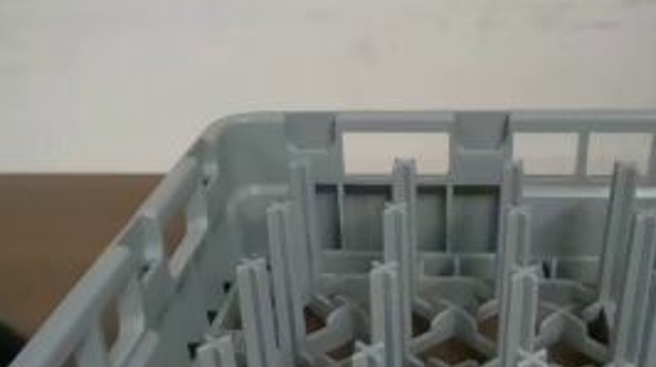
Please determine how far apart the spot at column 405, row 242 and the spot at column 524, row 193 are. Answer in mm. It comes to 95 millimeters.
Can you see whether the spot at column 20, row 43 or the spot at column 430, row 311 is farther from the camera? The spot at column 20, row 43.
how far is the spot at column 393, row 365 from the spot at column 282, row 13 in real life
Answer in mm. My estimate is 337 millimeters.
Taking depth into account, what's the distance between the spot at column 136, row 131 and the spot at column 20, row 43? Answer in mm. About 109 millimeters apart.
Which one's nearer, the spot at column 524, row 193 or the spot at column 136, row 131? The closer one is the spot at column 524, row 193.
